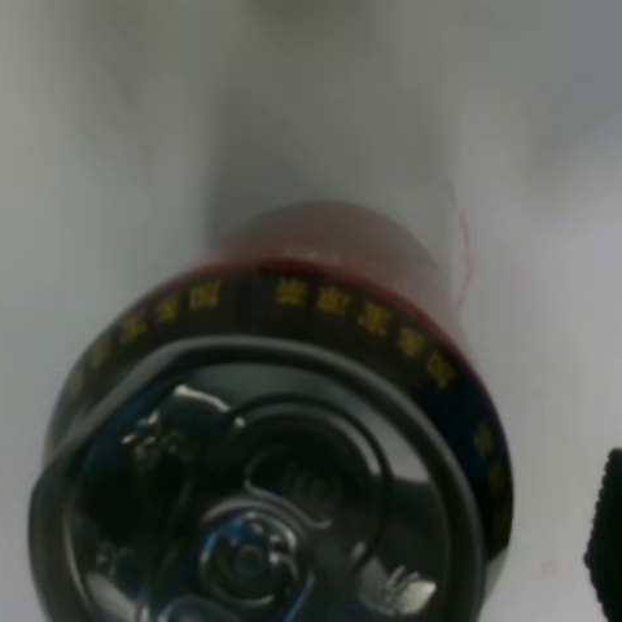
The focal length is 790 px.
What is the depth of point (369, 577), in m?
0.09
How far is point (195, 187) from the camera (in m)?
0.20
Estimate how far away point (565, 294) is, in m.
0.19
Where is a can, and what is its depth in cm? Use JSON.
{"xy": [275, 429], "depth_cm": 9.1}
